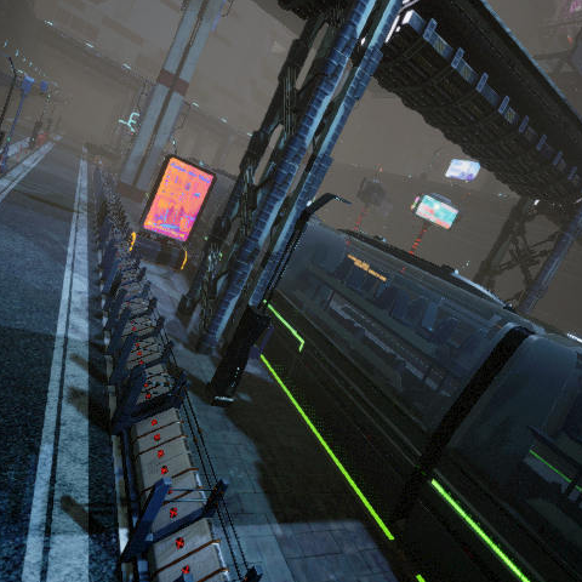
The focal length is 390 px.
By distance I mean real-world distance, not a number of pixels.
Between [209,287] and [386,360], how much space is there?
18.7 ft

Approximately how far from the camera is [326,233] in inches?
563

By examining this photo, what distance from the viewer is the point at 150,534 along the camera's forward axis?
520 centimetres

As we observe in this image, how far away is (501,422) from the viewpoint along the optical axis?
7769 millimetres

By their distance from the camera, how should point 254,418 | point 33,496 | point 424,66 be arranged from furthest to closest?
point 424,66
point 254,418
point 33,496

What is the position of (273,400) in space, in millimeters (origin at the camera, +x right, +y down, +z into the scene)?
(-513, 3007, 10923)

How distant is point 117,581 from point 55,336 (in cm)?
578

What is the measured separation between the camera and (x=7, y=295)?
9.51 meters

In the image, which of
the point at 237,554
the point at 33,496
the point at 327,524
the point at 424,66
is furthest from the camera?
the point at 424,66

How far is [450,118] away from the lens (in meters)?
13.5

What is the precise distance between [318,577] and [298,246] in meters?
9.78

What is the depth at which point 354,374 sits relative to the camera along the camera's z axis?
32.0 ft

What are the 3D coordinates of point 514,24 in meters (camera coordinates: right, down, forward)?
(32.65, -39.10, 56.06)

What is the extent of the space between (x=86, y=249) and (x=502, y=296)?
30622 millimetres

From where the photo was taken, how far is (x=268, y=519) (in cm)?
693

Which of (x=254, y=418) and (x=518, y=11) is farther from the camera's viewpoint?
(x=518, y=11)

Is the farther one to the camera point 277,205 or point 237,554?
point 277,205

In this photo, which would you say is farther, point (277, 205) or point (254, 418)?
point (277, 205)

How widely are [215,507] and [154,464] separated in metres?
1.39

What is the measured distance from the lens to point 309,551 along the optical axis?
674 cm

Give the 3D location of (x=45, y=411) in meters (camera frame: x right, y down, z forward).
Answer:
(-4.29, 2.09, 6.72)

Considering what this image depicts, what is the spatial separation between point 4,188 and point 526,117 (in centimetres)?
2225

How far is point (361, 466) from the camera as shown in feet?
29.6
